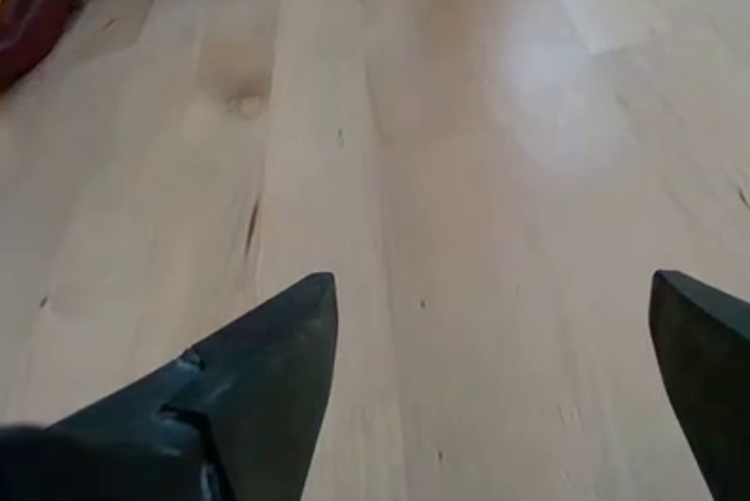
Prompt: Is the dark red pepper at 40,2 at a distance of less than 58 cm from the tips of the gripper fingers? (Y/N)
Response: Y.

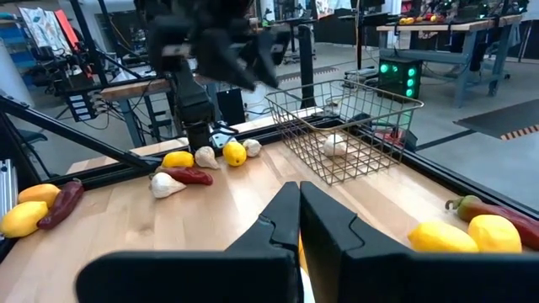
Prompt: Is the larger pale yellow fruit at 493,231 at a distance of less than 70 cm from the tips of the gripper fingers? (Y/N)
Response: Y.

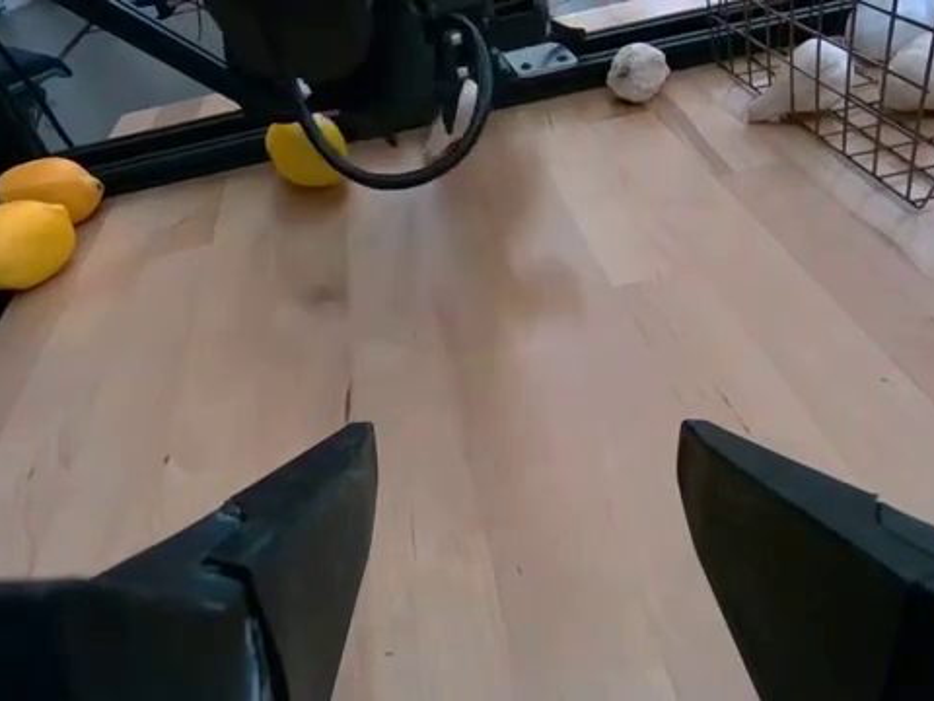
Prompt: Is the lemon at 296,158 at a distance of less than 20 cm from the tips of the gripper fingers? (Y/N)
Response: N.

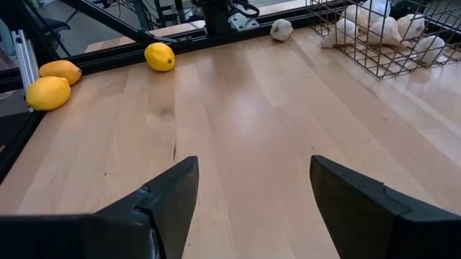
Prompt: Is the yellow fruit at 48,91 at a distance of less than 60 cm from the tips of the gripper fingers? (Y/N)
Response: Y.

